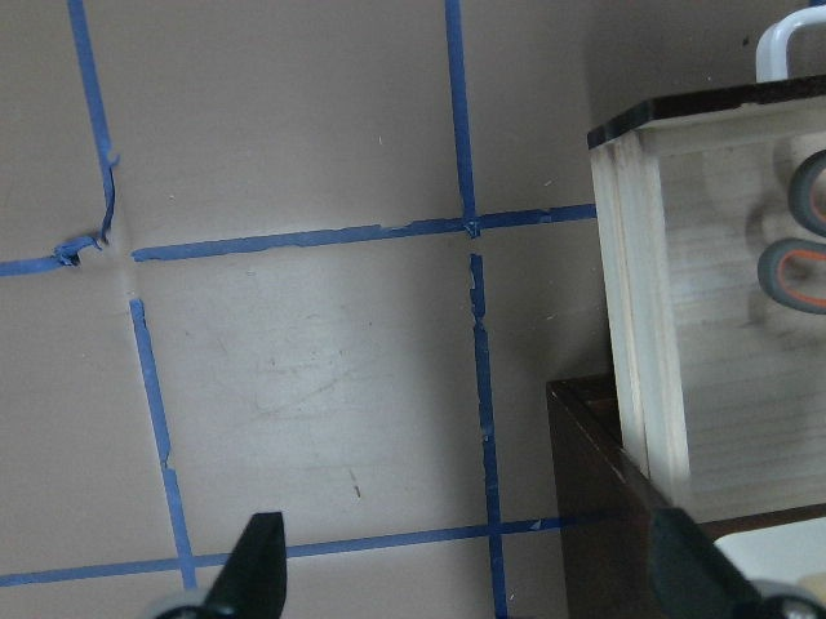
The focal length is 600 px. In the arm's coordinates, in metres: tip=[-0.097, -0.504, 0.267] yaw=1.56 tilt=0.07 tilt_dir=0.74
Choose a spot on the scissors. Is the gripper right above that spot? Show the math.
Scissors: pixel (776, 258)
Where the gripper would land: (418, 329)
Offset right in the image: about 0.181 m
Offset up in the image: about 0.055 m
Image right, in the arm's axes = (cos(yaw), sin(yaw)) = (cos(1.56), sin(1.56)) = (0.011, 1.000)
Image up, in the arm's axes = (-sin(yaw), cos(yaw)) = (-1.000, 0.011)
Move = offset right * image right + offset up * image up = 0.181 * (0.011, 1.000) + 0.055 * (-1.000, 0.011) = (-0.053, 0.182) m
Target = tip + move = (-0.097, -0.504) + (-0.053, 0.182) = (-0.150, -0.322) m
Length of the move = sqrt((-0.053)^2 + 0.182^2) = 0.190 m
Lined up (within 0.02 m)? 0.190 >= 0.02, so no
